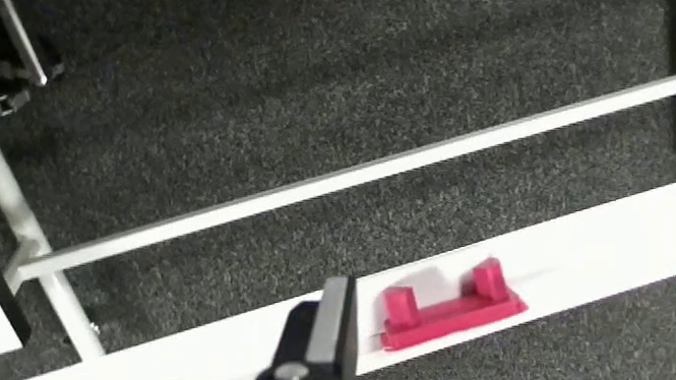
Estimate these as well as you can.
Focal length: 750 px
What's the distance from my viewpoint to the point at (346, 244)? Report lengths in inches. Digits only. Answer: 58.3
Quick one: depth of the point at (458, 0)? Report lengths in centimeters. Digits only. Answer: 130.8
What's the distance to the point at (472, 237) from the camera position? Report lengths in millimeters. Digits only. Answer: 1511
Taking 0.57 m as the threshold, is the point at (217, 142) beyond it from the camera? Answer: yes
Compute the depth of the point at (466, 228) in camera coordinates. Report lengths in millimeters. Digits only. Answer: 1501
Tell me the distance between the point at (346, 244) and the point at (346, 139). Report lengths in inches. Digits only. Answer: 8.8
